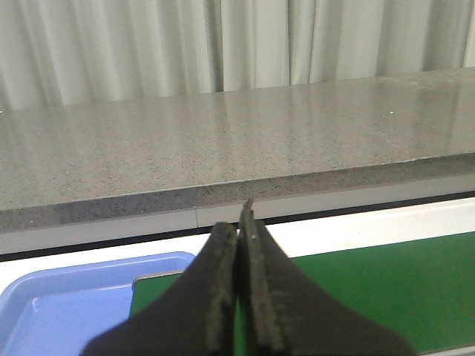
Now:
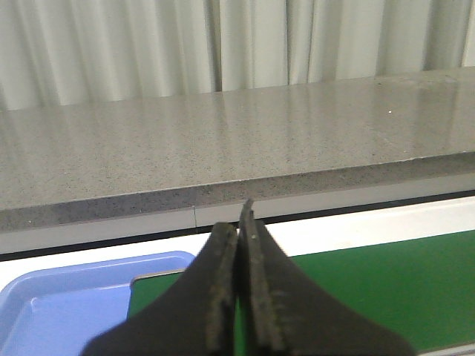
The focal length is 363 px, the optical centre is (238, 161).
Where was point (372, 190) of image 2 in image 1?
[374, 191]
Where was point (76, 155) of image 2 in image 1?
[77, 155]
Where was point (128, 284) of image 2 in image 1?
[130, 284]
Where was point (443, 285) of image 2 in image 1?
[445, 287]
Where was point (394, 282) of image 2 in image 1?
[396, 283]
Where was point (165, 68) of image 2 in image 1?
[167, 68]
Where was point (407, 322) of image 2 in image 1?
[409, 323]
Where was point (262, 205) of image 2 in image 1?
[264, 206]
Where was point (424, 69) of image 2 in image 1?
[425, 69]
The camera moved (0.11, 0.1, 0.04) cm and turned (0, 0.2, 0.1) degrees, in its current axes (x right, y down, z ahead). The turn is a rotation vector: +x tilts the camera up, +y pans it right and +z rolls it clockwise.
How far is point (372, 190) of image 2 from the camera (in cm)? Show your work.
In image 1: (374, 191)
Lens distortion: small
With the camera's turn undone = (374, 191) rotated by (0, -0.2, -0.1) degrees = (373, 191)
Parallax in x = 373 - 372 = 1 px, too small to triangulate
Estimated depth ≈ 64.3 cm
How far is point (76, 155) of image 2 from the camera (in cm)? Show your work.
In image 1: (77, 155)
Lens distortion: small
With the camera's turn undone = (77, 155) rotated by (0, -0.2, -0.1) degrees = (75, 155)
Parallax in x = 75 - 76 = -1 px, too small to triangulate
Estimated depth ≈ 74.8 cm
